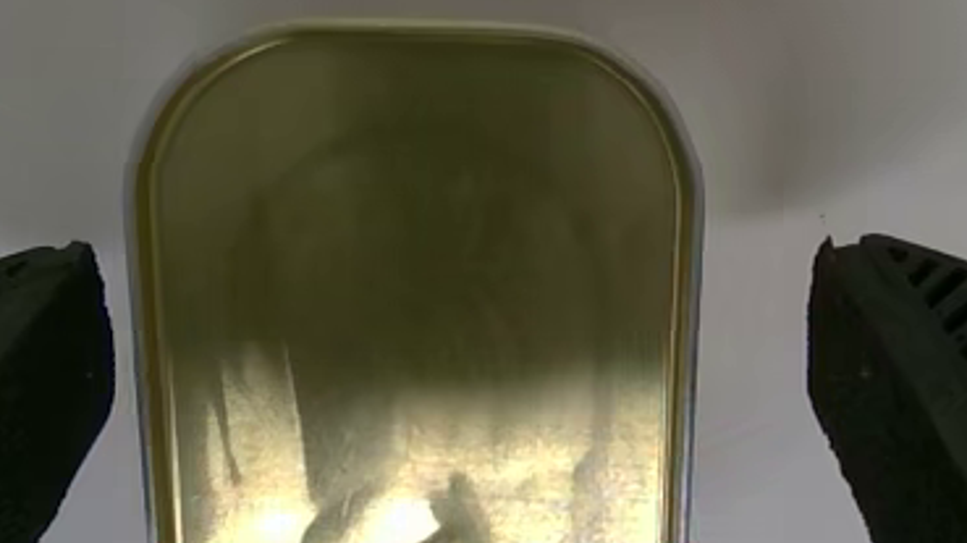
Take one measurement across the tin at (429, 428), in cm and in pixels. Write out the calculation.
Physical size ≈ 5.6 cm
Opposite edges: (142, 428), (690, 428)
Size in pixels = 690 - 142 = 548 px
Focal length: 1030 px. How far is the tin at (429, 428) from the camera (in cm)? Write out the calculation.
Depth = focal length · physical size / size in pixels = 1030 · 5.6 / 548 = 10.5 cm
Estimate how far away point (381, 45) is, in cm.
9.7
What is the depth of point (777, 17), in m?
0.147
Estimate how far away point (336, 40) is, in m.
0.097
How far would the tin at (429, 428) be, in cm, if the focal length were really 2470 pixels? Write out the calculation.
Depth = focal length · physical size / size in pixels = 2470 · 5.6 / 548 = 25.2 cm
